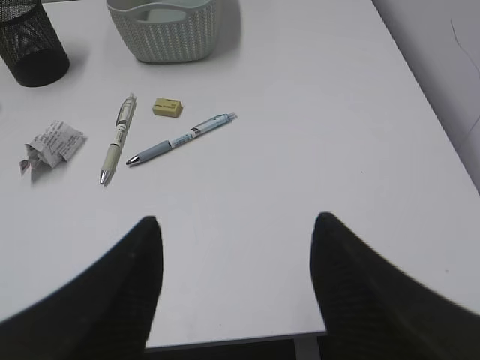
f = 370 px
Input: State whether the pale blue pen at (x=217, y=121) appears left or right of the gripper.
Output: Left
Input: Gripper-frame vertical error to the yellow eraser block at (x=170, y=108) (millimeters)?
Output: Down: 52mm
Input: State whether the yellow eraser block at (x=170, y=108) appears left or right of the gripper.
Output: Left
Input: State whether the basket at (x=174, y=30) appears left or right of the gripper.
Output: Left
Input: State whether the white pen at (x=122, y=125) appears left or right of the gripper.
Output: Left
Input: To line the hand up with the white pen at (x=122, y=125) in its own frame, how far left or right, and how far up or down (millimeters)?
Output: Left: 134mm and down: 69mm
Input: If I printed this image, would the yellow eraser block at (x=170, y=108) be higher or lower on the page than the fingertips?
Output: Higher
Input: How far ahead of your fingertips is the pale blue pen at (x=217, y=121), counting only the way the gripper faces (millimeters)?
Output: 331mm
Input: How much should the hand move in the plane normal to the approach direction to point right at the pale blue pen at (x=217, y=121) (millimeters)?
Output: Left: 18mm and down: 63mm
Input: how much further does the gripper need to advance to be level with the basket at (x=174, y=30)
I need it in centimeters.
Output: 41.2cm
